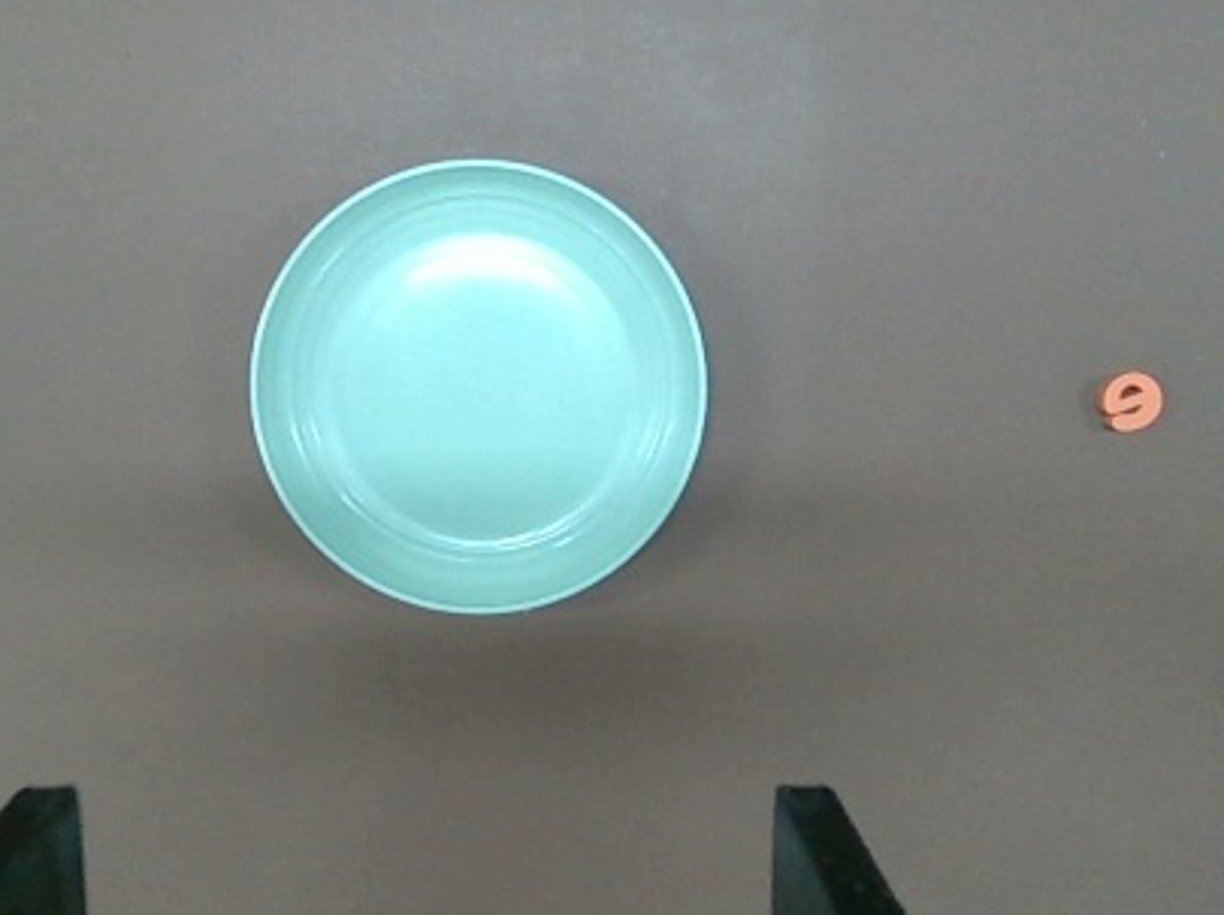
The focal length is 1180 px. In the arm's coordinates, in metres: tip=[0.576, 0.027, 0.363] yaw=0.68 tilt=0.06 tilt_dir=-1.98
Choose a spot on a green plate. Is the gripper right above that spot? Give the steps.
Green plate: pixel (479, 388)
Going straight down, the gripper lands at: (526, 412)
Offset right in the picture ~ -0.022 m
Offset up in the picture ~ 0.011 m
Picture right, in the arm's axes = (cos(yaw), sin(yaw)) = (cos(0.68), sin(0.68)) = (0.778, 0.629)
Picture up, in the arm's axes = (-sin(yaw), cos(yaw)) = (-0.629, 0.778)
Move = offset right * picture right + offset up * picture up = -0.022 * (0.778, 0.629) + 0.011 * (-0.629, 0.778) = (-0.024, -0.005) m
Target = tip + move = (0.576, 0.027) + (-0.024, -0.005) = (0.552, 0.022) m
Length of the move = sqrt((-0.024)**2 + (-0.005)**2) = 0.025 m
Lined up (within 0.02 m)? 0.025 >= 0.02, so no
